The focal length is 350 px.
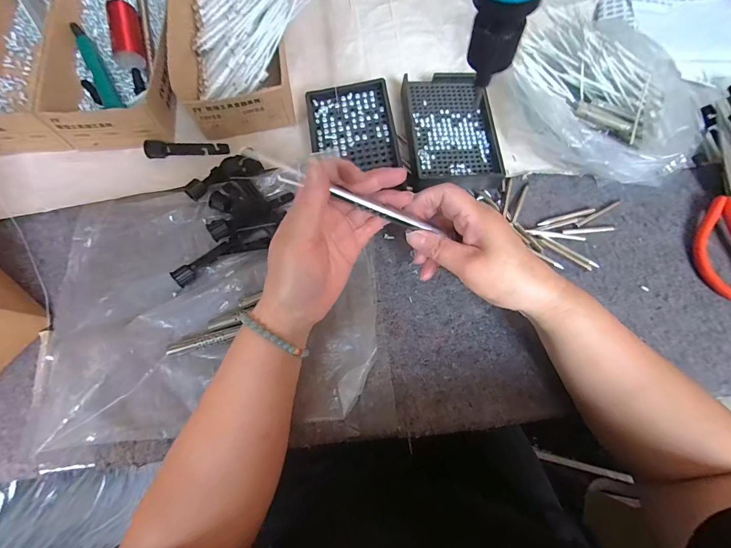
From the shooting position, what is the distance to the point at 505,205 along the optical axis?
35.7 centimetres

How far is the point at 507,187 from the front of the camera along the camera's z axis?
36.5 centimetres

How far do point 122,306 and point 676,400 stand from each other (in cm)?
45.8

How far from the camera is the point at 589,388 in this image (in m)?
0.265

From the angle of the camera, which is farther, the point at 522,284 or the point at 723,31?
the point at 723,31

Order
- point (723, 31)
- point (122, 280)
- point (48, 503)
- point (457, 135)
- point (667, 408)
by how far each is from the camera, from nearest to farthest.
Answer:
point (667, 408) → point (122, 280) → point (457, 135) → point (723, 31) → point (48, 503)

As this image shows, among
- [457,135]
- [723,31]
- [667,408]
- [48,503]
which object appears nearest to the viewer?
[667,408]

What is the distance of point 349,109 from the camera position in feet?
1.248

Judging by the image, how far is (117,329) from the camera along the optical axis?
12.13 inches

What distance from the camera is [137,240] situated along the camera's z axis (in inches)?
13.58

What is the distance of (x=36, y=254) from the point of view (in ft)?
1.122

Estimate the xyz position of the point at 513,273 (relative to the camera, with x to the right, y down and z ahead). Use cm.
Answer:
(10.6, 0.0, 24.9)

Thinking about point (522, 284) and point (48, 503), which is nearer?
point (522, 284)

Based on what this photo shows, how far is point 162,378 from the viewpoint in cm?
30.8

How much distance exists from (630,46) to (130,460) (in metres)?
0.603

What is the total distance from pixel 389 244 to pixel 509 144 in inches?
7.30

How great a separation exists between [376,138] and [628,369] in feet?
0.987

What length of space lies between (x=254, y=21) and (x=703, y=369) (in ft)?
1.817

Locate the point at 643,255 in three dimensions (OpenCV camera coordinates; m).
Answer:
(0.275, -0.018, 0.344)

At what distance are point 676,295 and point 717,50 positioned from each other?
0.326 m

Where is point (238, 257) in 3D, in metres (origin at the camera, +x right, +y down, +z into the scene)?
(-0.125, -0.016, 0.341)

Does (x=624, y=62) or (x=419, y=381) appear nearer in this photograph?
(x=419, y=381)

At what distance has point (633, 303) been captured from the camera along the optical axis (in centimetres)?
33.2
